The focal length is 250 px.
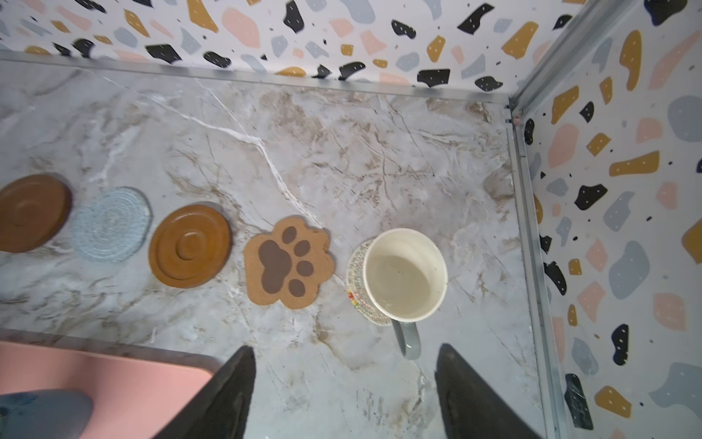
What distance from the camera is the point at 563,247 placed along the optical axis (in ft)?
1.182

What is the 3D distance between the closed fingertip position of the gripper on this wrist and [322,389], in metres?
0.250

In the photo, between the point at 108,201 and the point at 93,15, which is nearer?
the point at 108,201

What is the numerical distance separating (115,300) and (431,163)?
0.482 m

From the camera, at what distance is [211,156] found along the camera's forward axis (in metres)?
0.393

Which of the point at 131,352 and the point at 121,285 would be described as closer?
the point at 131,352

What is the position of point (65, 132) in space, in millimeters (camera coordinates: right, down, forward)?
(-460, -131, 405)

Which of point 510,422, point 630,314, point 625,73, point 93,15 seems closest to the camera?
point 510,422

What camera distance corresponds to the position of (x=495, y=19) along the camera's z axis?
353mm

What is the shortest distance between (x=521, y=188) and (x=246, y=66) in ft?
1.726

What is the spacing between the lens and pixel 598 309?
0.304 m

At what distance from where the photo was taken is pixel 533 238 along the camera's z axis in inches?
15.47

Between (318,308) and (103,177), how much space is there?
38.3 centimetres

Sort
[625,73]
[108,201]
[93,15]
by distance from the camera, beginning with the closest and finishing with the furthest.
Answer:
[625,73], [108,201], [93,15]

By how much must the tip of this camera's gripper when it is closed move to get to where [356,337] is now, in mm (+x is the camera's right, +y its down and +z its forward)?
(14, 93, 220)

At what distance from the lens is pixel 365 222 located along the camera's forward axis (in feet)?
1.186

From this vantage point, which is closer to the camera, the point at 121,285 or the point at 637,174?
the point at 637,174

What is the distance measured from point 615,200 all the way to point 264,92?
52.3 centimetres

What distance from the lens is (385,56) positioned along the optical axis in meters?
0.420

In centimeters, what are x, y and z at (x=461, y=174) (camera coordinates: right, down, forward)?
(18.1, -6.3, 38.6)

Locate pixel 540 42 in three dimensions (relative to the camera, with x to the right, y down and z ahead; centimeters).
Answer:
(29.6, -24.9, 37.3)

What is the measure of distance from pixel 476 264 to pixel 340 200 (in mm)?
210

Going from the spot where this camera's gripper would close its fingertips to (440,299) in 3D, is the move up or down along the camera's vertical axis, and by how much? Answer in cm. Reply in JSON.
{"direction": "down", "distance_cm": 2.0}

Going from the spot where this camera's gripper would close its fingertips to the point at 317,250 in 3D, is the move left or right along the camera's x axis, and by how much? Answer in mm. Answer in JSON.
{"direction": "left", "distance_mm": 38}

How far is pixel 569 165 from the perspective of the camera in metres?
0.364

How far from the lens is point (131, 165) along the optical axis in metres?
0.387

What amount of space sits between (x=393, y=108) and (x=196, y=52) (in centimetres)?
37.1
